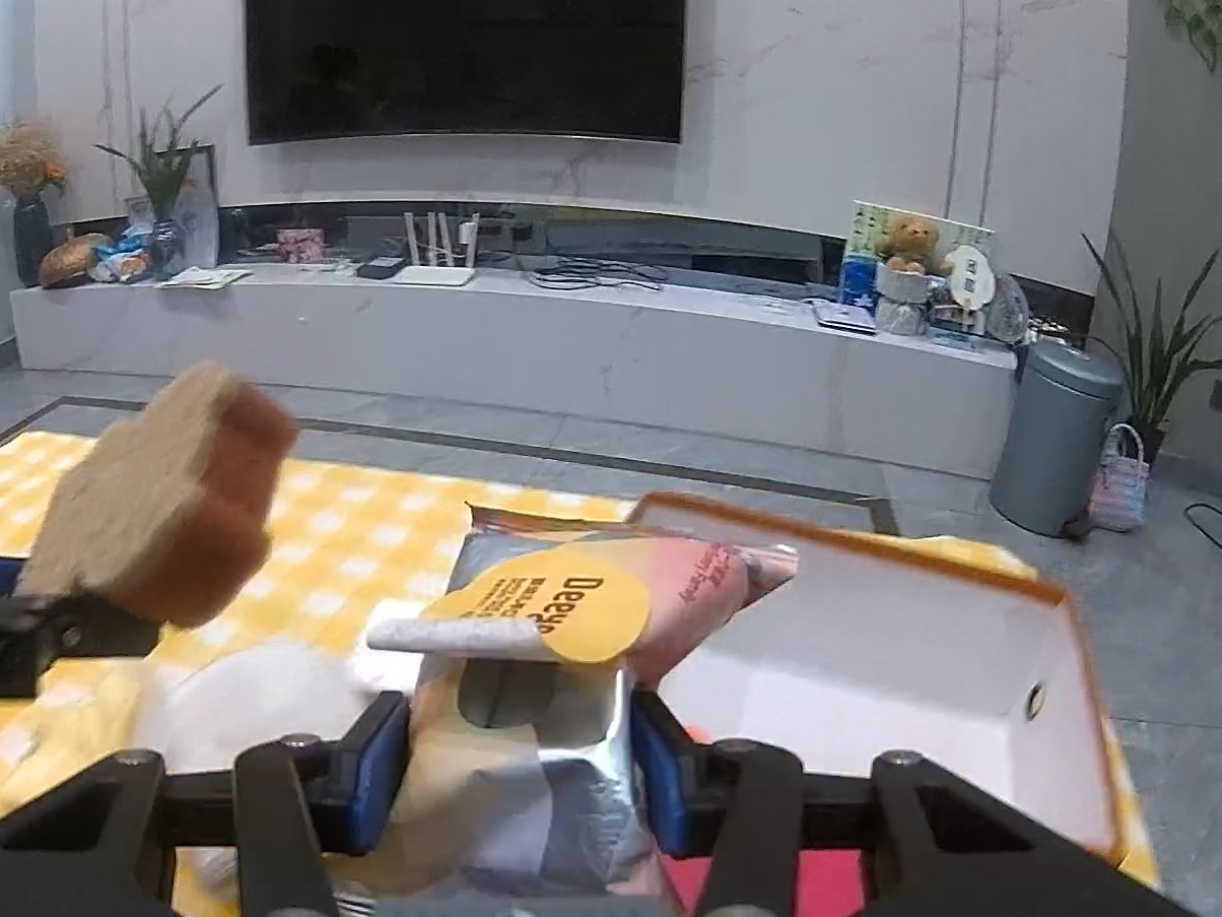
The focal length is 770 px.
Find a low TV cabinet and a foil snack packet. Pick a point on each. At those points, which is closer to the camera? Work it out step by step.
Low TV cabinet: pixel (513, 331), depth ≈ 180.3 cm
Foil snack packet: pixel (561, 656), depth ≈ 11.7 cm
Depths: 11.7 < 180.3
Closer: foil snack packet
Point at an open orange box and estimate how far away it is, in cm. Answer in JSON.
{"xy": [887, 656], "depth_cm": 45.5}
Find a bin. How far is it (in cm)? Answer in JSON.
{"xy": [1055, 432], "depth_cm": 132.2}
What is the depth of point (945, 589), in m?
0.417
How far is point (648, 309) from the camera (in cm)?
168.7
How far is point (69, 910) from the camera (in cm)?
5.2
